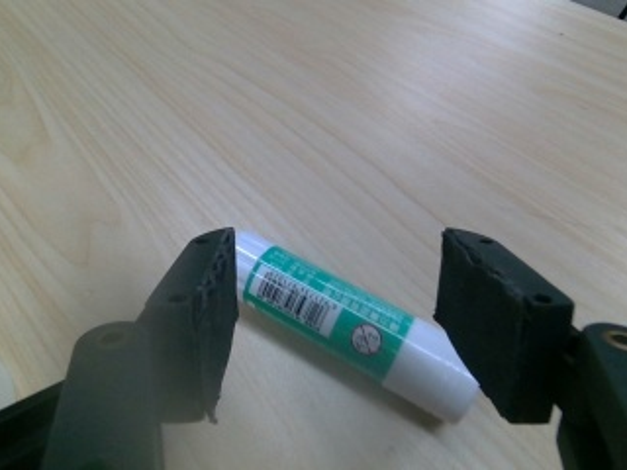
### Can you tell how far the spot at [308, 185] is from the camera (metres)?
It's roughly 0.205 m from the lens.

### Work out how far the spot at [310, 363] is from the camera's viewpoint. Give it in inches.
Approximately 6.1 in.

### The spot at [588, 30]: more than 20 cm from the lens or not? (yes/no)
Yes

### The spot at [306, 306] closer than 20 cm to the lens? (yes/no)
Yes

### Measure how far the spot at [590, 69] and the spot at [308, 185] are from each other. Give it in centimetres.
Approximately 19.8 cm.

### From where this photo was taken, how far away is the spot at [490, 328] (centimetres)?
It's about 8.0 cm away.

